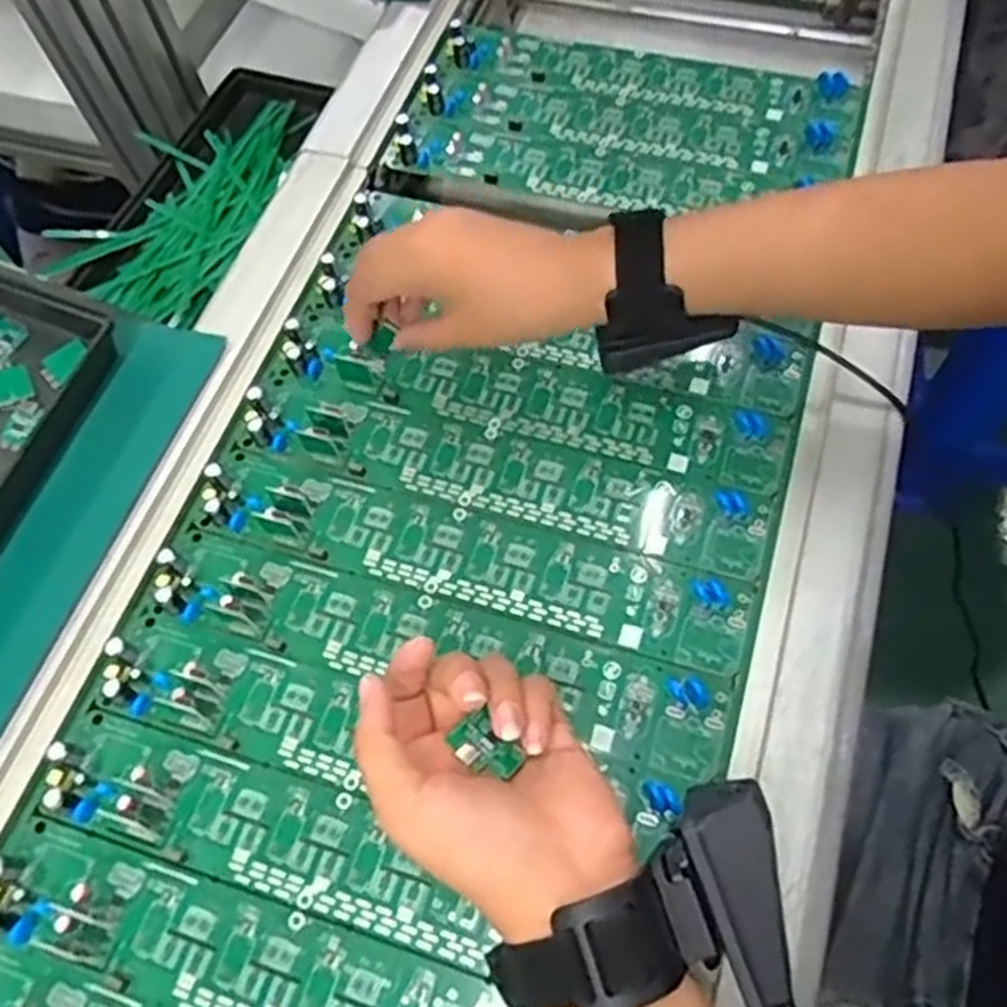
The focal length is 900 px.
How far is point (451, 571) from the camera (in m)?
0.430
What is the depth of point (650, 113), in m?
0.555
